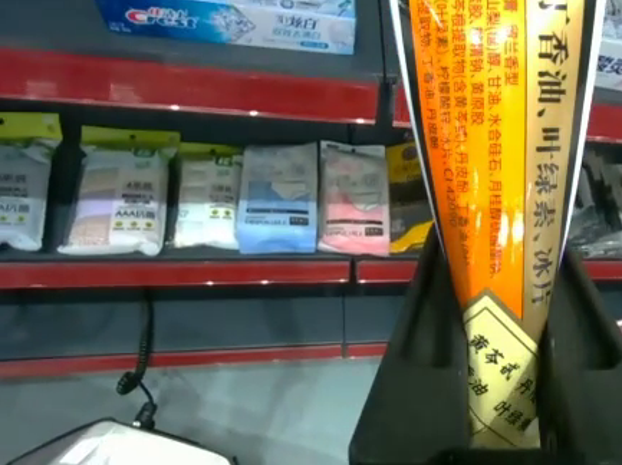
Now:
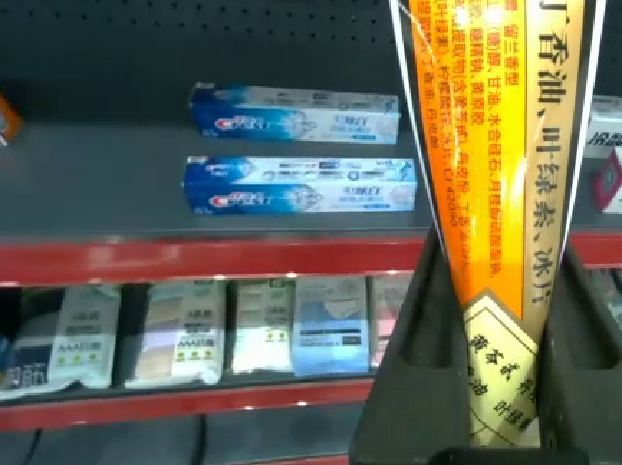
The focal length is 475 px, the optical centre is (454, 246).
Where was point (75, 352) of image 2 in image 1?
[0, 212]
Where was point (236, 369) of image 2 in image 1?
[178, 242]
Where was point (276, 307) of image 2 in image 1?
[222, 185]
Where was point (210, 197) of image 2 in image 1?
[126, 9]
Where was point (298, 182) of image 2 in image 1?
[225, 3]
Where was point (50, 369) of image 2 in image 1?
out of view
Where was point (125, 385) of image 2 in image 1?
[58, 250]
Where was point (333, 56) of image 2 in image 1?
out of view
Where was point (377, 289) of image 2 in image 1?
[328, 174]
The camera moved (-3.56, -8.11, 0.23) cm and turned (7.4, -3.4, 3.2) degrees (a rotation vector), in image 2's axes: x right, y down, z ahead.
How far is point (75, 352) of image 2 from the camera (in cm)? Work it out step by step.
Match in image 1: (0, 212)
Lens distortion: small
Corrected for the turn = (0, 212) rotated by (-7.4, 3.4, -3.2) degrees = (51, 297)
Parallax in y = 297 − 352 = -55 px
Pixels from centre = 297 − 246 = 51 px
Depth = (focal length × move down − pixels from centre × move ahead) / parallax = (475 × (-8.11) − 51 × 0.23) / (-55) = (-3852.25 − 11.73) / (-55) = -3863.98 / (-55) = 70.3 cm
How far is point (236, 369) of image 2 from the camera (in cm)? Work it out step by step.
Match in image 1: (178, 242)
Lens distortion: small
Corrected for the turn = (178, 242) rotated by (-7.4, 3.4, -3.2) degrees = (214, 317)
Parallax in y = 317 − 369 = -52 px
Pixels from centre = 317 − 246 = 71 px
Depth = (focal length × move down − pixels from centre × move ahead) / parallax = (475 × (-8.11) − 71 × 0.23) / (-52) = (-3852.25 − 16.33) / (-52) = -3868.58 / (-52) = 74.4 cm
